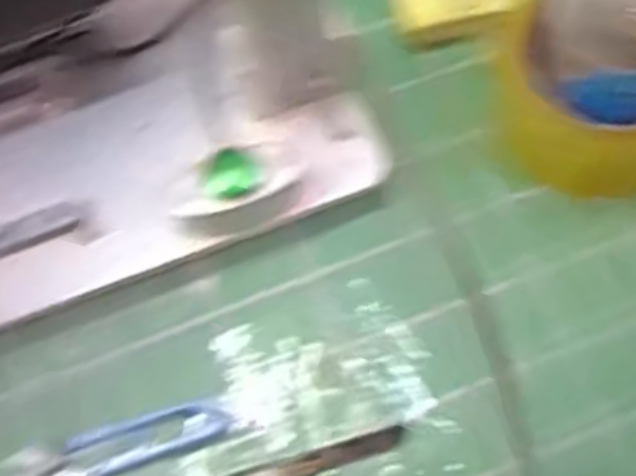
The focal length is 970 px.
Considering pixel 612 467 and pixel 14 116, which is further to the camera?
pixel 14 116

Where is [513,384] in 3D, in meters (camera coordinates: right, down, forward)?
(0.085, 0.063, 0.413)

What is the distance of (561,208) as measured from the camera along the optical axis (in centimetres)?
45.2

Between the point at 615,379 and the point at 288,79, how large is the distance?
0.655 feet

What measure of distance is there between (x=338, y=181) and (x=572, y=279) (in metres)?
0.117

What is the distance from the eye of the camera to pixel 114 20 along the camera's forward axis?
0.497m

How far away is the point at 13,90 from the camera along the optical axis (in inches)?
18.78

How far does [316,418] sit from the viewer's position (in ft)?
1.402

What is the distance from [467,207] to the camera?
0.449m

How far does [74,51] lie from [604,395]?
0.304 metres

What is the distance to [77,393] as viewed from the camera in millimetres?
446

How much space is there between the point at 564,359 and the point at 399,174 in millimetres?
113

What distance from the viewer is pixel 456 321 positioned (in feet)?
1.411

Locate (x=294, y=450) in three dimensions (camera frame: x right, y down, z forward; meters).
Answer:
(-0.010, 0.093, 0.424)

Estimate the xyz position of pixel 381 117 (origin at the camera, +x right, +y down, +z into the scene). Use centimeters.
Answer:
(3.0, -5.6, 46.3)

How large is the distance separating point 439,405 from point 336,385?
0.047 meters

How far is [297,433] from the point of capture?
1.397 ft

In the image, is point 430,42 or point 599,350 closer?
point 599,350

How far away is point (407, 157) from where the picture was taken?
45.7 centimetres

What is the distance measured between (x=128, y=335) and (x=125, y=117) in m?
0.105

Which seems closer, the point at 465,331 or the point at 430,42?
the point at 465,331
